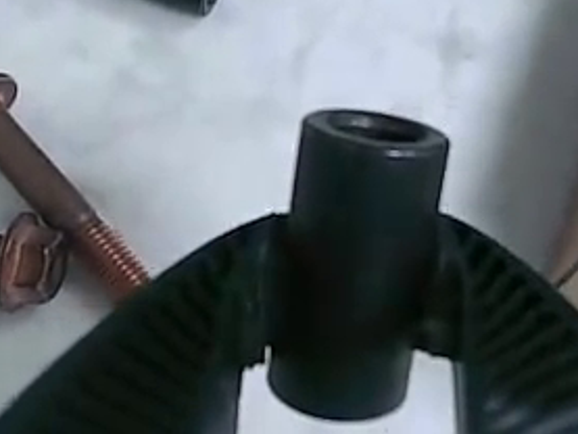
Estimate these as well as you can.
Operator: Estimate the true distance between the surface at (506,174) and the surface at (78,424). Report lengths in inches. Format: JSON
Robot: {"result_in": 6.2}
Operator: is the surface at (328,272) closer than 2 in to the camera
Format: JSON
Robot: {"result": false}
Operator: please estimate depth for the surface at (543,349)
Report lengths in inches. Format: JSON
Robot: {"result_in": 4.0}
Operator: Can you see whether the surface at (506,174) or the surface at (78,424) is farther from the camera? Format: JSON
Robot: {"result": "surface at (506,174)"}
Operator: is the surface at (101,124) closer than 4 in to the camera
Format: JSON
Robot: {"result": false}
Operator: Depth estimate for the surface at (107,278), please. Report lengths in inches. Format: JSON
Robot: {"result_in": 8.1}
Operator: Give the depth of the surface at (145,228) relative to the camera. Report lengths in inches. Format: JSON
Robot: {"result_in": 8.6}
